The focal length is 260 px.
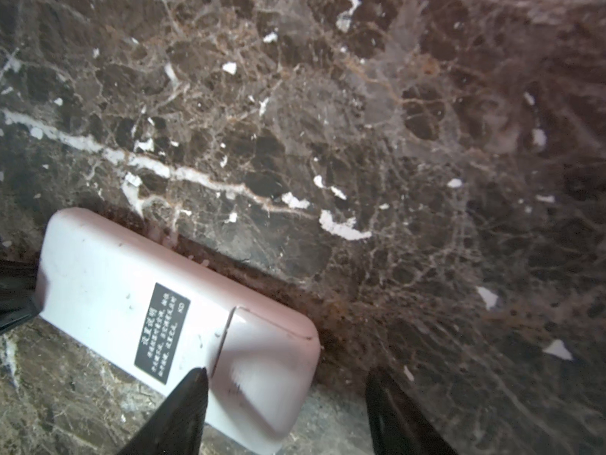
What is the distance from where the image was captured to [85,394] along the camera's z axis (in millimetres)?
128

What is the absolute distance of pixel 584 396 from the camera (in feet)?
0.313

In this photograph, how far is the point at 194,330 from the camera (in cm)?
9.6

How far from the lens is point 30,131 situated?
0.417ft

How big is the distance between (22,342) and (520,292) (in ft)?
0.810

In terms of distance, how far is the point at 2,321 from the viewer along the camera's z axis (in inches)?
3.99

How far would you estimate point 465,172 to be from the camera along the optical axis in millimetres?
99

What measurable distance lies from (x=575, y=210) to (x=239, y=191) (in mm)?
122

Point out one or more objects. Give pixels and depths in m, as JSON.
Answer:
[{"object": "battery cover", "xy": [266, 355], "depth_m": 0.092}]

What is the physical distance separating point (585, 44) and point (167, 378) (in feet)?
0.612

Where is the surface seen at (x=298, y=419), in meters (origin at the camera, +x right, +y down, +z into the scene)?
(-0.002, 0.080, 0.111)

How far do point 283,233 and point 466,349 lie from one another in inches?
3.23

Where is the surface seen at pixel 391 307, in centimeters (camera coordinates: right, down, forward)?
(3.5, 3.0, 10.4)

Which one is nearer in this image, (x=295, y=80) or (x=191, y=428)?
(x=191, y=428)

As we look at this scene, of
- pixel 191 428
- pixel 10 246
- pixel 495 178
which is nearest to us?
pixel 191 428

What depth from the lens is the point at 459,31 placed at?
97 mm

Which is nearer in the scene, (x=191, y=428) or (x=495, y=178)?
(x=191, y=428)

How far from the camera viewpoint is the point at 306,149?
0.350 feet
